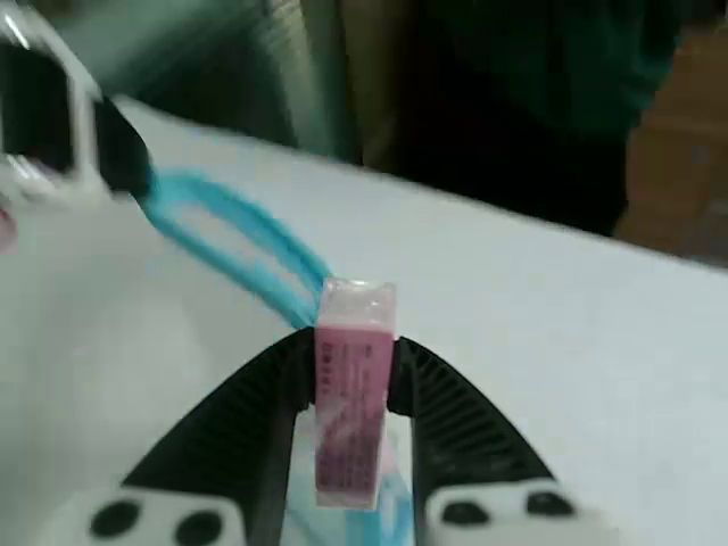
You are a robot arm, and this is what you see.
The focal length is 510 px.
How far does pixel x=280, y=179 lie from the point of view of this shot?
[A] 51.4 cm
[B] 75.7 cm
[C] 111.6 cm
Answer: A
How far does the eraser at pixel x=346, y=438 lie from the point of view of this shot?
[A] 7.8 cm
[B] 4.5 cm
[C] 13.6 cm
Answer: C
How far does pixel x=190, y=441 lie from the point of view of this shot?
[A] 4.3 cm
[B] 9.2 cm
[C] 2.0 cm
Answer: B
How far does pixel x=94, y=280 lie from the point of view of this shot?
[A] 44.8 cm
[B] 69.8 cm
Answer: A
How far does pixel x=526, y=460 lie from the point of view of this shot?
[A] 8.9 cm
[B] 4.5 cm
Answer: A
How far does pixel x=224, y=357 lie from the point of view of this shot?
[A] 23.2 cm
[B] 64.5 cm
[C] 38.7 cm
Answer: C
